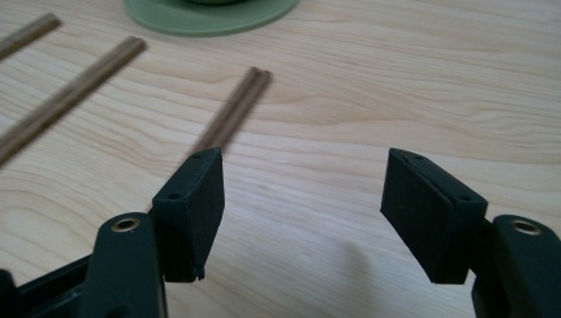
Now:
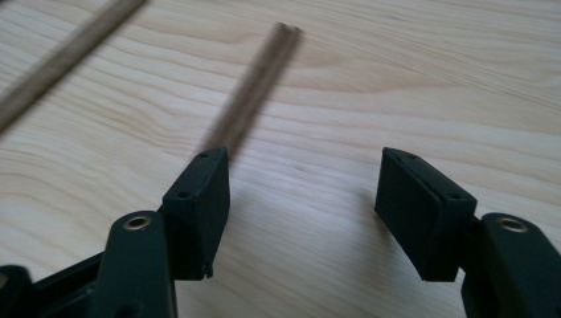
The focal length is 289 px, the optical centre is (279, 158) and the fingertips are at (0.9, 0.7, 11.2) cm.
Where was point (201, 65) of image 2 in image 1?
[185, 101]
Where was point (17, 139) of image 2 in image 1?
[24, 162]
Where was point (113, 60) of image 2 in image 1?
[111, 96]
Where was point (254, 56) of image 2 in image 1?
[230, 93]
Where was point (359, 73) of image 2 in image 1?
[319, 108]
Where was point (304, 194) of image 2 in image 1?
[264, 208]
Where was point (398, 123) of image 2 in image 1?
[350, 150]
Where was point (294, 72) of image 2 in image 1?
[263, 107]
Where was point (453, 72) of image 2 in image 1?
[398, 108]
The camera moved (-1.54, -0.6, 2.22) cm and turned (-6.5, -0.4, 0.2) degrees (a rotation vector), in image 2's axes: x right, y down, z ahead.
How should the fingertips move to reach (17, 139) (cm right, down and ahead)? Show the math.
Match in image 1: (24, 162)
Lens distortion: small
With the camera's turn undone = (24, 162) rotated by (6.5, 0.4, -0.2) degrees = (26, 130)
Disparity in x = 26 - 17 = 9 px, too small to triangulate
Depth ~ 12.8 cm
Right of the camera = (x - centre x) * depth / focal length = (17 - 279) * 12.8 / 289 = -11.6 cm
Down from the camera = (y - centre y) * depth / focal length = (139 - 158) * 12.8 / 289 = -0.8 cm
From the fingertips = (right, down, depth) - fingertips = (-11.6, -0.8, 12.8) - (0.9, 0.7, 11.2) = (-12.5, -1.5, 1.6) cm
Would closing now pinch that exact spot? no
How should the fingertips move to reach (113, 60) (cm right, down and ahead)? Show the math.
Match in image 1: (111, 96)
Lens distortion: small
With the camera's turn undone = (111, 96) rotated by (6.5, 0.4, -0.2) degrees = (108, 62)
Disparity in x = 108 - 113 = -5 px, too small to triangulate
Depth ~ 15.3 cm
Right of the camera ~ -8.9 cm
Down from the camera ~ -5.3 cm
From the fingertips = (right, down, depth) - fingertips = (-8.9, -5.3, 15.3) - (0.9, 0.7, 11.2) = (-9.8, -6.0, 4.1) cm
Would closing now pinch that exact spot? no
